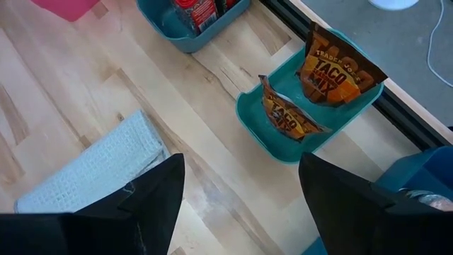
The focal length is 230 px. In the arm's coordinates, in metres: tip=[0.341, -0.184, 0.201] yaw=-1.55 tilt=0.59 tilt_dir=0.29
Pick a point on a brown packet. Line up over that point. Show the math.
Brown packet: pixel (338, 74)
Going straight down, the gripper lands at: (260, 172)
Error right in the picture: about 0.083 m
Error up in the picture: about 0.095 m
Picture right, in the arm's axes = (cos(yaw), sin(yaw)) = (cos(-1.55), sin(-1.55)) = (0.021, -1.000)
Picture up, in the arm's axes = (-sin(yaw), cos(yaw)) = (1.000, 0.021)
Move = error right * picture right + error up * picture up = 0.083 * (0.021, -1.000) + 0.095 * (1.000, 0.021) = (0.097, -0.081) m
Goal = tip + move = (0.341, -0.184) + (0.097, -0.081) = (0.438, -0.265) m
Length of the move = sqrt(0.097^2 + (-0.081)^2) = 0.126 m
Lined up already (within 0.02 m)? 0.126 >= 0.02, so no
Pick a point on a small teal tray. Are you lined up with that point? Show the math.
Small teal tray: pixel (158, 10)
Going straight down, the gripper lands at: (260, 172)
Error right in the picture: about -0.143 m
Error up in the picture: about 0.235 m
Picture right, in the arm's axes = (cos(yaw), sin(yaw)) = (cos(-1.55), sin(-1.55)) = (0.021, -1.000)
Picture up, in the arm's axes = (-sin(yaw), cos(yaw)) = (1.000, 0.021)
Move = error right * picture right + error up * picture up = -0.143 * (0.021, -1.000) + 0.235 * (1.000, 0.021) = (0.232, 0.148) m
Goal = tip + move = (0.341, -0.184) + (0.232, 0.148) = (0.573, -0.036) m
Length of the move = sqrt(0.232^2 + 0.148^2) = 0.275 m
Lined up (within 0.02 m)? 0.275 >= 0.02, so no
